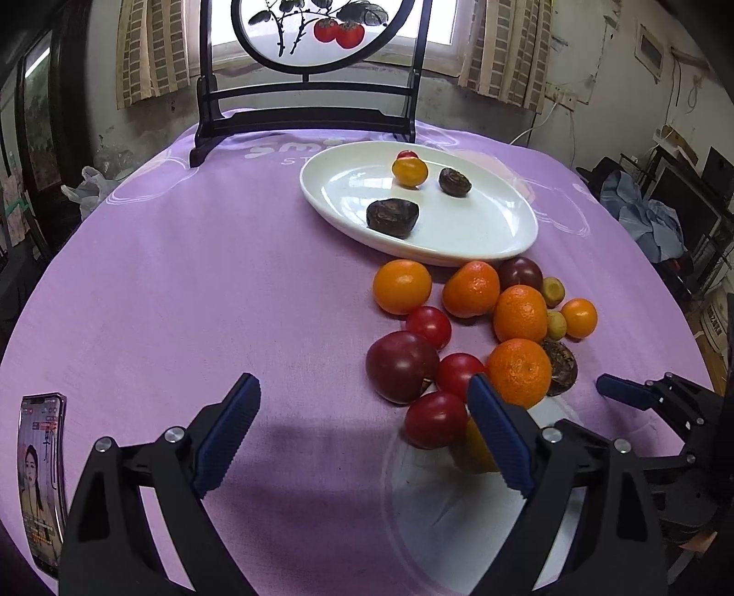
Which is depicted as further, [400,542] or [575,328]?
[575,328]

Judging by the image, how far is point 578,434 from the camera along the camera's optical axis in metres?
0.11

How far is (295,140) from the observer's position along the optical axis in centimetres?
39.6

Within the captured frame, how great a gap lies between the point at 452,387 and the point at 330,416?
0.226 ft

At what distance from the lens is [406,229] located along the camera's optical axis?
233 millimetres

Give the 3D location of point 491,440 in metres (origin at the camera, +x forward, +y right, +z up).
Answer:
(0.085, 0.046, -0.050)

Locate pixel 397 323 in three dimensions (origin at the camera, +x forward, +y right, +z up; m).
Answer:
(0.192, 0.024, -0.015)

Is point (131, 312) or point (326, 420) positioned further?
point (131, 312)

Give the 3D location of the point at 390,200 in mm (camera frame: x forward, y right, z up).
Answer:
(241, 25, 92)

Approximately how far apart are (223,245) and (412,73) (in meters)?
0.37

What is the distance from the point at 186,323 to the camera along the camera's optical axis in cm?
17.2

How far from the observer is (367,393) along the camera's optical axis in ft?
0.52

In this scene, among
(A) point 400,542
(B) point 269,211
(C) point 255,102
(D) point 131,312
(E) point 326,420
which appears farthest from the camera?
(C) point 255,102

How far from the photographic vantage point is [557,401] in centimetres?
15.8

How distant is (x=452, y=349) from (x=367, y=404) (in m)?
0.07

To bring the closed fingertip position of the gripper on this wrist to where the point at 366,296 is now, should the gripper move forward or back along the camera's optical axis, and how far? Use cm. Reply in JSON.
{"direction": "forward", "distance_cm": 7.4}

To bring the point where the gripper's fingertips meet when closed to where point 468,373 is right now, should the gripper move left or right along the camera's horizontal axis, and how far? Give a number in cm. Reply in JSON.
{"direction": "right", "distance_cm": 5.9}

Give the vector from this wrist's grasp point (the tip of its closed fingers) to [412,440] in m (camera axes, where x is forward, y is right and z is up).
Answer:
(0.002, 0.026, -0.037)

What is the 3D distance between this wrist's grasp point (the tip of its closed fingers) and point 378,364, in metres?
0.01

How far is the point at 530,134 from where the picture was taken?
878 mm

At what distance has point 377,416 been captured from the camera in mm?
150

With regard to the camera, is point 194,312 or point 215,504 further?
point 194,312

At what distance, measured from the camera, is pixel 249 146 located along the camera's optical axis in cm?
39.2

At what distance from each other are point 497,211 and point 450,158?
0.366 ft

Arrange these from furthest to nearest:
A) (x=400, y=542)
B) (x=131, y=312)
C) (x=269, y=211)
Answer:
1. (x=269, y=211)
2. (x=131, y=312)
3. (x=400, y=542)

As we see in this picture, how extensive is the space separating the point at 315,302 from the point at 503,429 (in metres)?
0.15

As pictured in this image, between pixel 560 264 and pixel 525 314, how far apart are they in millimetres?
163
